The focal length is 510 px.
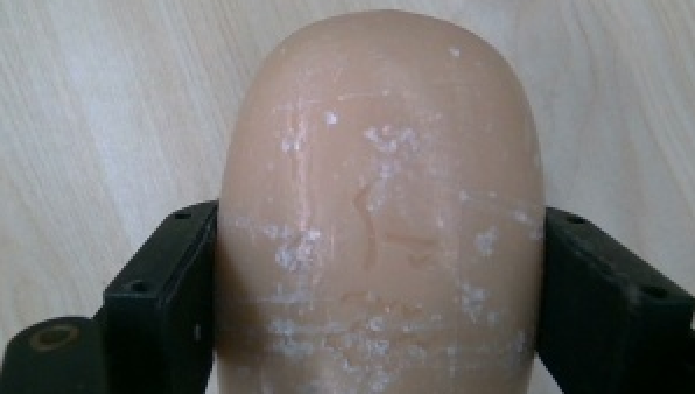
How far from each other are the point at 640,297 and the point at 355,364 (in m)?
0.038

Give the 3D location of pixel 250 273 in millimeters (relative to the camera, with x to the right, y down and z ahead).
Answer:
(-15, 12, 76)

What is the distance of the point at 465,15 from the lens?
15.9 centimetres

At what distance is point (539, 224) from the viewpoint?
0.276ft

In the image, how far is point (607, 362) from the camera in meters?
0.071

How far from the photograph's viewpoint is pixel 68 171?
5.97 inches

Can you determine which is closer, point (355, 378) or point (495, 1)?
point (355, 378)

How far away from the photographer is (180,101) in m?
0.155

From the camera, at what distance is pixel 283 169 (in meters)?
0.075

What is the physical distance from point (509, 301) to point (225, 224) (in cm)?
4.6

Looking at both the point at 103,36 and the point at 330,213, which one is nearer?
the point at 330,213

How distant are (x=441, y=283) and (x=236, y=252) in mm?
31

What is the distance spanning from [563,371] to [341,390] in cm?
3.6

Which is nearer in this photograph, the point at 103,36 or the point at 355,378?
the point at 355,378

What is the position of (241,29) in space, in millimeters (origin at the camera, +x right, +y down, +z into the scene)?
(-33, -53, 157)

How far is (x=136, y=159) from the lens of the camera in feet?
0.501

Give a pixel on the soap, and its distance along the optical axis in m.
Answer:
[381,234], 0.073 m

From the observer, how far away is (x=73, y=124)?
0.153m
